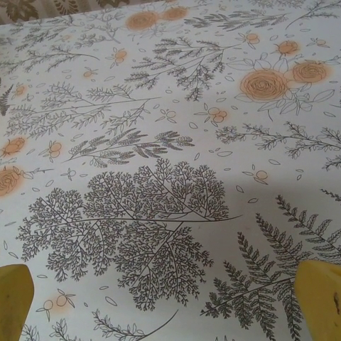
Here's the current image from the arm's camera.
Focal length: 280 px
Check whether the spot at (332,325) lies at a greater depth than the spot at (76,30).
no

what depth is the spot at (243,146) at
21.6 cm

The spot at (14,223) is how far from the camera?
20.9 cm

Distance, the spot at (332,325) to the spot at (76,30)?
38.7 cm

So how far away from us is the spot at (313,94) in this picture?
23.3 cm

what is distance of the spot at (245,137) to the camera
22.0 cm

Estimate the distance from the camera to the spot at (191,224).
18.9 cm

